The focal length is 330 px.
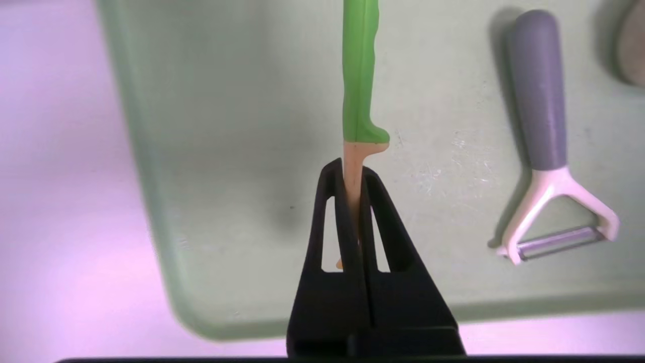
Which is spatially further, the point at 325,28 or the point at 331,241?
the point at 331,241

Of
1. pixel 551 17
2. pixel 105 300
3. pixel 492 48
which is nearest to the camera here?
pixel 551 17

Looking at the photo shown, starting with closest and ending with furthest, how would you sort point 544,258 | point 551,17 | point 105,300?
1. point 551,17
2. point 544,258
3. point 105,300

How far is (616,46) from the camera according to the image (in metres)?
0.179

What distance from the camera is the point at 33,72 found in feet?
0.641

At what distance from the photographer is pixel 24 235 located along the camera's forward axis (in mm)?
219

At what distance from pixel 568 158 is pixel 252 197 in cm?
19.4

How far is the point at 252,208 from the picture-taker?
207 millimetres

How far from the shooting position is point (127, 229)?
0.215 m

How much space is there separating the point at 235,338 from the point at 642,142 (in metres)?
0.285

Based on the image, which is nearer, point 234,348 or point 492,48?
point 492,48

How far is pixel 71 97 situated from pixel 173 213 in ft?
0.306

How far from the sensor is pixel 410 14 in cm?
18.0

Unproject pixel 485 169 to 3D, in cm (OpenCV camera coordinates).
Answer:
(9.9, -0.8, 19.6)

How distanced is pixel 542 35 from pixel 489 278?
14.6 centimetres

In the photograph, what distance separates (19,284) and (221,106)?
196mm

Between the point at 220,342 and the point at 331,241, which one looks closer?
the point at 331,241

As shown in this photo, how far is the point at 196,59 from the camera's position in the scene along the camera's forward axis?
7.43 inches

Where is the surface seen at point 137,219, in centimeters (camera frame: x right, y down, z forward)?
(-12.2, 2.3, 21.4)

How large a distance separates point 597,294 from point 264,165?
23.3 cm

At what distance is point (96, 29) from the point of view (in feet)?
0.620

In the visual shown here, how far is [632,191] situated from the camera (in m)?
0.196

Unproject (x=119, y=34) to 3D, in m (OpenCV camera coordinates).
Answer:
(-0.118, -0.087, 0.187)
